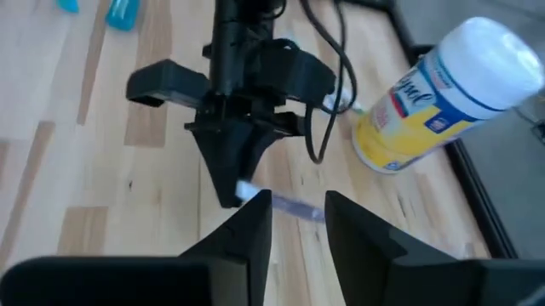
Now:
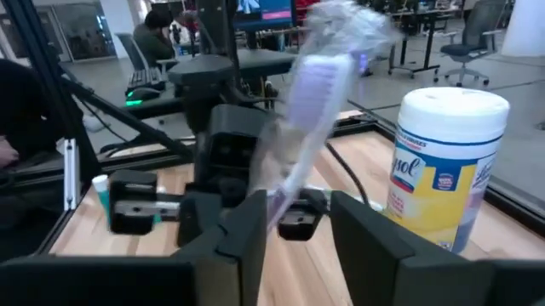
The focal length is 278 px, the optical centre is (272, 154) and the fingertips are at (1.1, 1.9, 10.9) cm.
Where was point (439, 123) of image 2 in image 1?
[478, 76]
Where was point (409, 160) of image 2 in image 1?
[422, 91]
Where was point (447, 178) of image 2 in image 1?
[442, 122]
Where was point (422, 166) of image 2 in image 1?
[431, 103]
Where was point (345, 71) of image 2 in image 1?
out of view
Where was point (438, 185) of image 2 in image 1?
[430, 124]
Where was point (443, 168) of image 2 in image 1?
[445, 114]
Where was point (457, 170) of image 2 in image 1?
[455, 120]
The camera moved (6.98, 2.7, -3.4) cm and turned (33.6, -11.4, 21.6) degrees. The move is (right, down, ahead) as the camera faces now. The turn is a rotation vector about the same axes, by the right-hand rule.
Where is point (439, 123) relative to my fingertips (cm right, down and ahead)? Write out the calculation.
Same point in image 1: (478, 76)
Lens distortion: small
With the camera's turn undone = (478, 76) rotated by (-33.6, 11.4, -21.6) degrees = (539, 150)
Shift in x = 539 - 439 = 100 px
Pixels from centre = 539 - 272 = 267 px
Depth = (focal length * move right - pixels from centre * move ahead) / shift = (278 * 6.98 - 267 * (-3.4)) / 100 = (1940.44 - (-907.8)) / 100 = 2848.24 / 100 = 28.5 cm
Right of the camera: about 17.3 cm
Down from the camera: about -3.2 cm
From the fingertips = (right, down, depth) - fingertips = (17.3, -3.2, 28.5) - (1.1, 1.9, 10.9) = (16.2, -5.1, 17.6) cm
Would closing now pinch that exact spot? no
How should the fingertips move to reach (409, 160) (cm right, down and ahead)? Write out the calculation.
Same point in image 1: (422, 91)
Lens distortion: small
With the camera's turn undone = (422, 91) rotated by (-33.6, 11.4, -21.6) degrees = (492, 188)
Shift in x = 492 - 409 = 83 px
Pixels from centre = 492 - 272 = 220 px
Depth = (focal length * move right - pixels from centre * move ahead) / shift = (278 * 6.98 - 220 * (-3.4)) / 83 = (1940.44 - (-748)) / 83 = 2688.44 / 83 = 32.4 cm
Right of the camera = (x - centre x) * depth / focal length = (409 - 272) * 32.4 / 278 = 16.0 cm
Down from the camera = (y - centre y) * depth / focal length = (160 - 154) * 32.4 / 278 = 0.7 cm
From the fingertips = (right, down, depth) - fingertips = (16.0, 0.7, 32.4) - (1.1, 1.9, 10.9) = (14.9, -1.2, 21.5) cm
Would closing now pinch that exact spot? no
